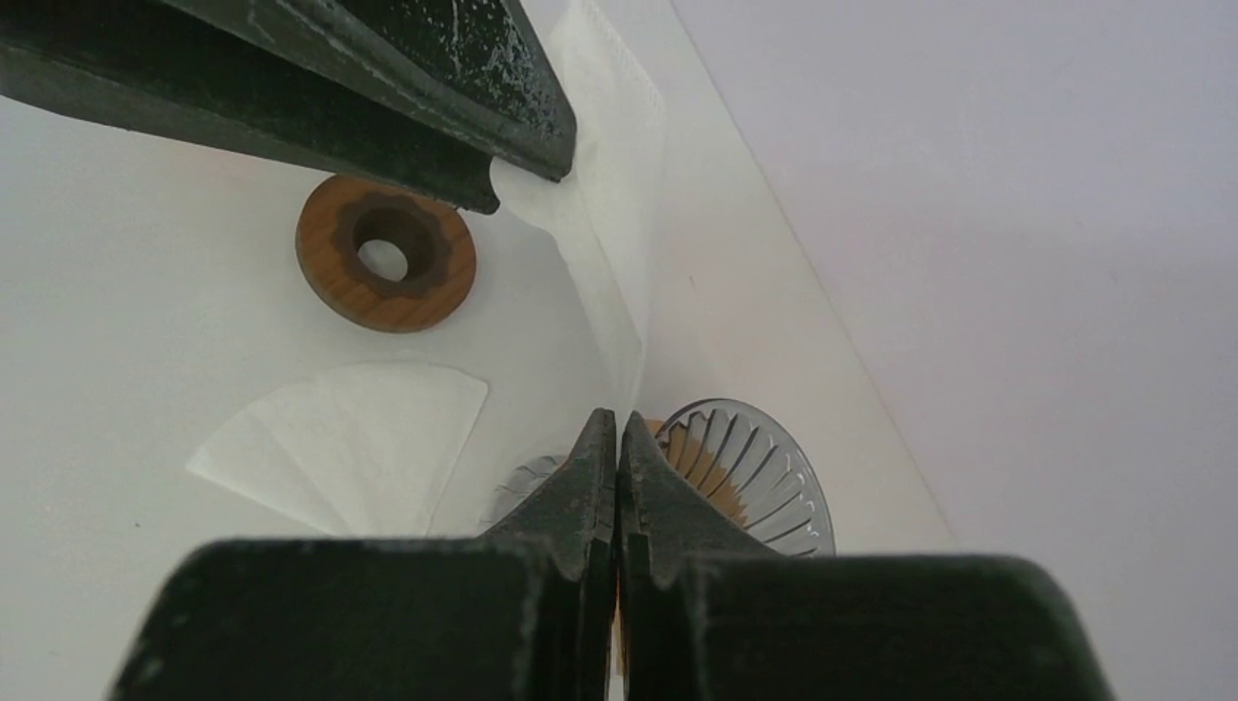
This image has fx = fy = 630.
What's the depth to the table at [146, 322] (meters)? Just the number.
0.298
Is the spare filter at [352, 438]'s width under 0.04m? True or false?
False.
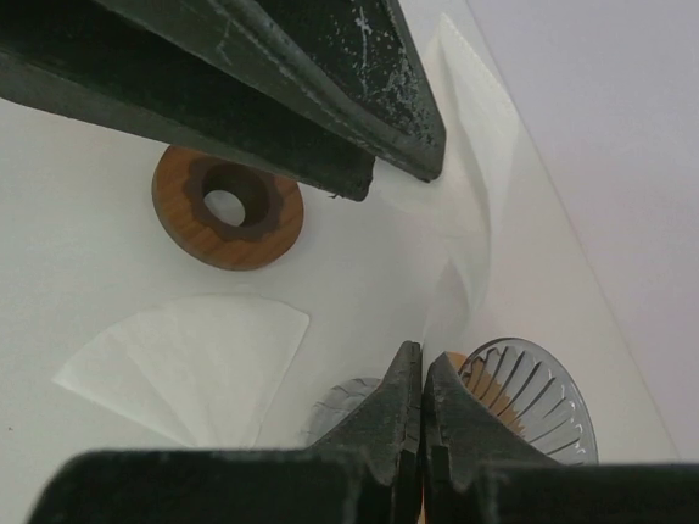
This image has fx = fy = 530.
What's the depth to the spare filter at [194, 366] (meters)? Just the number.
0.328
